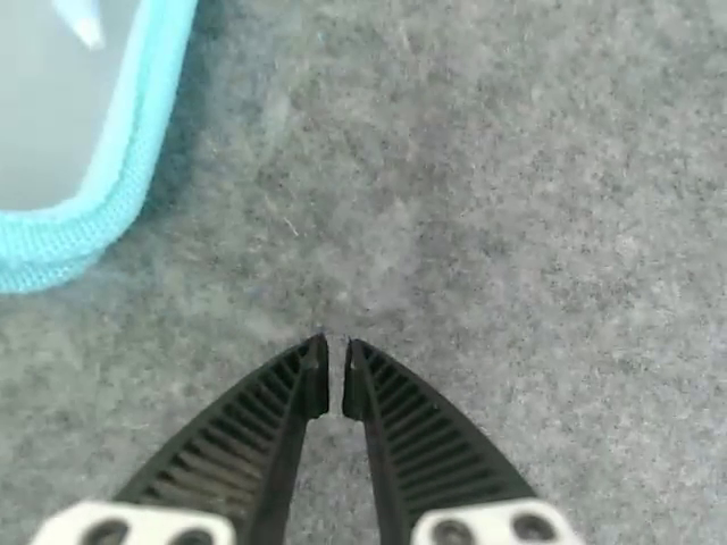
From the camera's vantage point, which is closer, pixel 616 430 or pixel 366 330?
pixel 366 330

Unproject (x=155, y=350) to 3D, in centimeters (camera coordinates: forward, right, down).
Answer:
(12.9, -5.5, 1.9)

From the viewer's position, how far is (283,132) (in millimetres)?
145

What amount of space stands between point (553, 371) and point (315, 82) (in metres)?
0.114

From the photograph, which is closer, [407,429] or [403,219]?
[407,429]

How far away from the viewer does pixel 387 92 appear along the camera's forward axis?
0.512 feet

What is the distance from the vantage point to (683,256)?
0.595 feet

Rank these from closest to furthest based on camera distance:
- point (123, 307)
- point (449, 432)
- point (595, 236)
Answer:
1. point (449, 432)
2. point (123, 307)
3. point (595, 236)

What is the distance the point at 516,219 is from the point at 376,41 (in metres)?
0.070

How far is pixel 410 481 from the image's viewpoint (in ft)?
0.283

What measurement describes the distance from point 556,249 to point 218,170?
0.107 m

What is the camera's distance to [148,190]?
0.134 meters

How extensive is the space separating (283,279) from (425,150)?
0.059 meters

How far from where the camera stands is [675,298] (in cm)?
17.9

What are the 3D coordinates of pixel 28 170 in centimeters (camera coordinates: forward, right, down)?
(12.8, -8.7, -2.6)

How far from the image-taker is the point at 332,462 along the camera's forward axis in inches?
5.45

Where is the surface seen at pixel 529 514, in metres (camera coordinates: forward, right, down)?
(0.076, 0.023, 0.036)

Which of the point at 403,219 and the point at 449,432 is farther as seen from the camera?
the point at 403,219

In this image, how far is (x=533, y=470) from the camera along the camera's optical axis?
0.155m

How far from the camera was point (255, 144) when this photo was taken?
0.468 feet

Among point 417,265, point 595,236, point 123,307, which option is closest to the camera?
point 123,307

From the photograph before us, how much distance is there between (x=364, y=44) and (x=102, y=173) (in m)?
0.085
